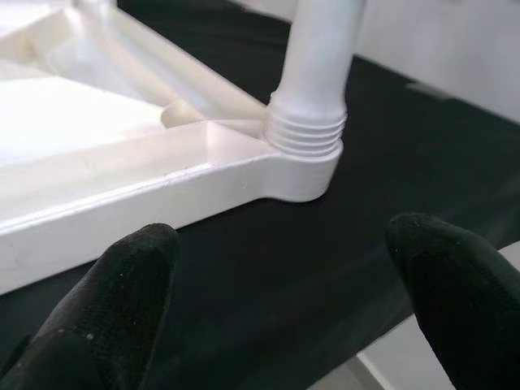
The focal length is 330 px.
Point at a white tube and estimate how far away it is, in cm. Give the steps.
Pixel: (305, 109)
Opposite edges: (283, 70), (345, 80)
Span in pixels = sqrt((345 - 283)**2 + (80 - 70)**2) = 63 px
Real span ~ 3.8 cm
Depth = focal length * real span / span in pixels = 330 * 3.8 / 63 = 19.9 cm
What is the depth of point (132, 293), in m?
0.07
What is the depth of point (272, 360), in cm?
16.0
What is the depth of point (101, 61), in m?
0.31
